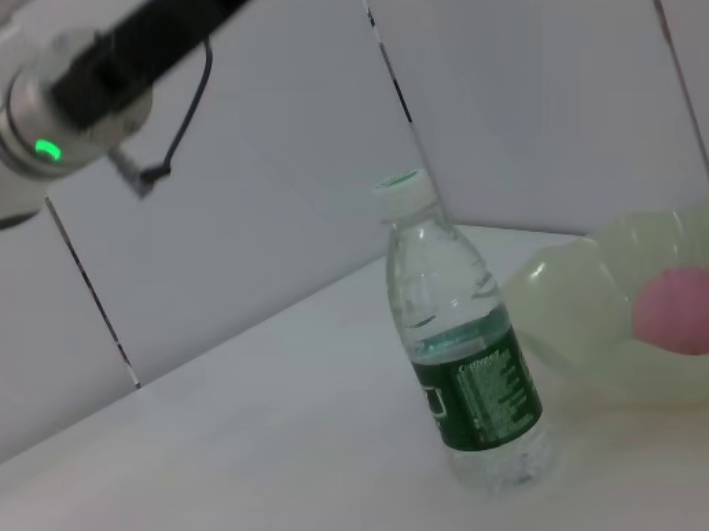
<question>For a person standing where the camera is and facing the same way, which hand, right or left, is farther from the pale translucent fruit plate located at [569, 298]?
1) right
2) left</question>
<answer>2</answer>
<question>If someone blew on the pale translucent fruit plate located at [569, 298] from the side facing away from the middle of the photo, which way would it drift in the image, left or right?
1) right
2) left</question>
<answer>2</answer>
